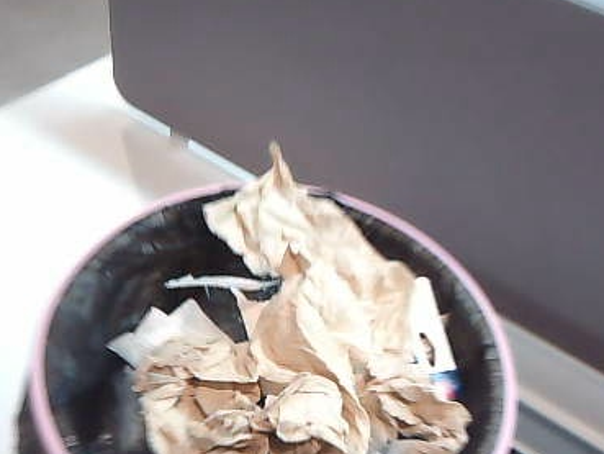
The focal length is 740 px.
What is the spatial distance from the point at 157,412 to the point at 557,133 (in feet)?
1.348

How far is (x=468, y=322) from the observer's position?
1.379 feet

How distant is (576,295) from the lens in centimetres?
67.8

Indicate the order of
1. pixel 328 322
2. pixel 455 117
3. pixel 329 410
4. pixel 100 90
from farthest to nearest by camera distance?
1. pixel 100 90
2. pixel 455 117
3. pixel 328 322
4. pixel 329 410

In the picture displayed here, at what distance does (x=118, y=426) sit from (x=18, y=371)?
0.341m

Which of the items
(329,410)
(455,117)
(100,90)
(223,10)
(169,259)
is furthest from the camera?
(100,90)

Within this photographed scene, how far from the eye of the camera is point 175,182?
883 millimetres

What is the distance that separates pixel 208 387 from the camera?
354 mm

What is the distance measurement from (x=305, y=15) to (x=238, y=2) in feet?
0.263

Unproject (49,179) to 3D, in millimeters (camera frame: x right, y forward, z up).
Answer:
(-291, 859, 55)

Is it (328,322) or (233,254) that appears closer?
(328,322)

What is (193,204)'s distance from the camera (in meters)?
0.455

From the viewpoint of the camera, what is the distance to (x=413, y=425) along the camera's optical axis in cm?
36.2

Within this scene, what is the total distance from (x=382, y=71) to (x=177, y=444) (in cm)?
43.3

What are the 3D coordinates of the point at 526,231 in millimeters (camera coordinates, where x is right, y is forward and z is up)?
(202, 673, -5)

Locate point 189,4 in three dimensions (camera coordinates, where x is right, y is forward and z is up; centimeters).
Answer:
(-11.7, 77.4, 23.0)

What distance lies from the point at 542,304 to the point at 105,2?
7.897 ft

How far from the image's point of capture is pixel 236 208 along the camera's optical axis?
0.444 metres

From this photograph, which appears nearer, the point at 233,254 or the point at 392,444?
the point at 392,444

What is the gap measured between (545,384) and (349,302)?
0.397 metres

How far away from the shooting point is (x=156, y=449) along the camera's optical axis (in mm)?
339

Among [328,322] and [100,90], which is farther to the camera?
[100,90]

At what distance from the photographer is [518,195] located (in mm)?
659
